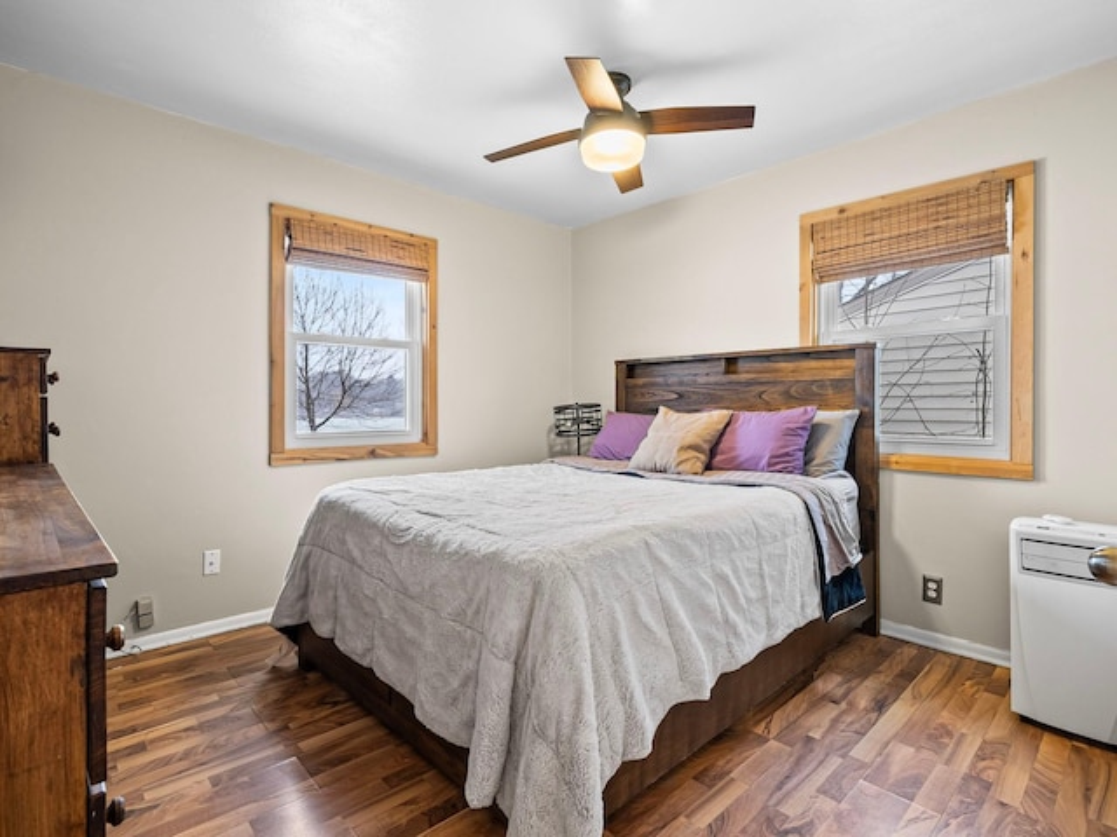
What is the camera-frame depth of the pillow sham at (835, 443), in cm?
284.8
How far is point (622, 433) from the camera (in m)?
3.60
